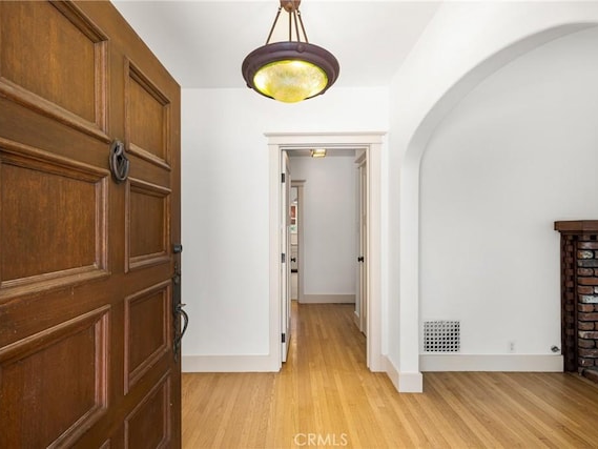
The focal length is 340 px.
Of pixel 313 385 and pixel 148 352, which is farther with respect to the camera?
pixel 313 385

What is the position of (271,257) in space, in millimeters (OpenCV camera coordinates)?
(-248, 294, 3087)

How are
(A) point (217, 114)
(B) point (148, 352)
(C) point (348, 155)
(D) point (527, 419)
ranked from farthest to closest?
(C) point (348, 155) → (A) point (217, 114) → (D) point (527, 419) → (B) point (148, 352)

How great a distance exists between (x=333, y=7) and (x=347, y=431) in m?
2.56

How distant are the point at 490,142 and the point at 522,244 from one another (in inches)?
38.3

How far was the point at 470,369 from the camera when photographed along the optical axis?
10.2ft

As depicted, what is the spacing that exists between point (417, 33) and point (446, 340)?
8.33 feet

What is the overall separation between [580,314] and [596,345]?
0.30 metres

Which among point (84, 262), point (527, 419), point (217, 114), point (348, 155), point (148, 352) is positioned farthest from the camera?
point (348, 155)

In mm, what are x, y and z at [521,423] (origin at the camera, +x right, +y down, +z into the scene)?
(1482, 1323, 2310)

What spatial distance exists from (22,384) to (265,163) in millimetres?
2560

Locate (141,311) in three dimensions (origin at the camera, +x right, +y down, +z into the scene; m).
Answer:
(-0.55, 0.31, 1.19)

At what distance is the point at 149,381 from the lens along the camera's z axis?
1.24 meters

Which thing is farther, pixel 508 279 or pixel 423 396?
pixel 508 279

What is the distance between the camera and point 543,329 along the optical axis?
3.13 m

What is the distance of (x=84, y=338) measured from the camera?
2.87 ft

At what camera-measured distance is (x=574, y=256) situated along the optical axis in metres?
3.09

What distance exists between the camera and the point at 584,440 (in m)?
2.14

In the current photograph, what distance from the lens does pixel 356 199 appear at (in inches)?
202

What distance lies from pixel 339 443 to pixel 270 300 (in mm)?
1314

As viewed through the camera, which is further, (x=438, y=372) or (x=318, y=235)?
(x=318, y=235)

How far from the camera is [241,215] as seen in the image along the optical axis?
3090 mm

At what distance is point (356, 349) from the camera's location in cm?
365
